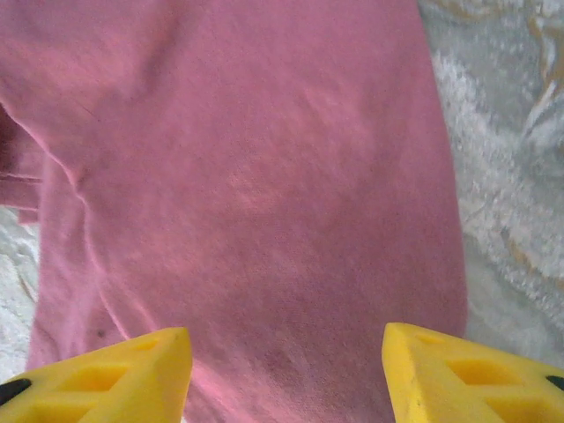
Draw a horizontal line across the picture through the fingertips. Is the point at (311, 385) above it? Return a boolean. false
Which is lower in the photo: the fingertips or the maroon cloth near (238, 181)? the fingertips
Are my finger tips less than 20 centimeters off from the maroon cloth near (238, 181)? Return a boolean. true
